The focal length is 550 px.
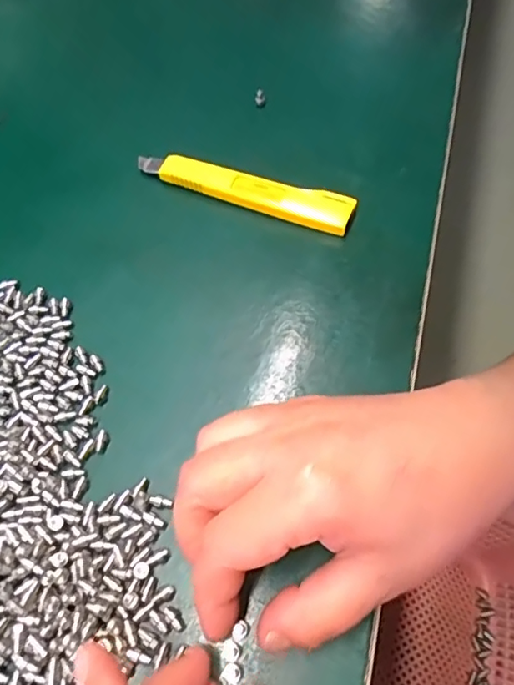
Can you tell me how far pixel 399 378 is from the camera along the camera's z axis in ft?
0.85

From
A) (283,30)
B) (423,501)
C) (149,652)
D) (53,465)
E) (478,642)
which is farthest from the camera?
(283,30)

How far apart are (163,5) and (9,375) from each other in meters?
0.39

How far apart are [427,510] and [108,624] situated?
5.15 inches

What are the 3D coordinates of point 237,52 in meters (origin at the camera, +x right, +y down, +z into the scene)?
(-0.017, -0.259, 0.486)

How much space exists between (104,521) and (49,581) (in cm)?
3.0

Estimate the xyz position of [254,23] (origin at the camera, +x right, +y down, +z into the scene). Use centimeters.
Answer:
(-0.2, -27.2, 46.3)

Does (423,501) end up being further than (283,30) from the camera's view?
No

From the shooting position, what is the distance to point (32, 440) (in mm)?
257

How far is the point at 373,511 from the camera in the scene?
187 mm

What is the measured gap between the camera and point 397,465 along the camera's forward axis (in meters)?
0.19

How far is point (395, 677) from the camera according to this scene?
380 mm

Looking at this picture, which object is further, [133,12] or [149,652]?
[133,12]

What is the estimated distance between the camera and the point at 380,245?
29.6 centimetres

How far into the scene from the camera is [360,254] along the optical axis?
294mm

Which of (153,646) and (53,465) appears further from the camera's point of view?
(53,465)

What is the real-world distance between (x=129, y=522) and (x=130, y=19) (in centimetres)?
46.3

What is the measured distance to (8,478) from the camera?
24.7 centimetres

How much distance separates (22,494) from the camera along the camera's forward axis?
24.4 cm

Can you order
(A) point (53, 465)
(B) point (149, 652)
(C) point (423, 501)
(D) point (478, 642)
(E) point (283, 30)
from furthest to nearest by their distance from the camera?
1. (E) point (283, 30)
2. (D) point (478, 642)
3. (A) point (53, 465)
4. (B) point (149, 652)
5. (C) point (423, 501)

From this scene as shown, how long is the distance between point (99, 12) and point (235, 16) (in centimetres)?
13.4

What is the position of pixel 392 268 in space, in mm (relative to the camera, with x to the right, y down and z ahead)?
(71, -39, 289)

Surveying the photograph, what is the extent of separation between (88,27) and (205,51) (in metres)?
0.12
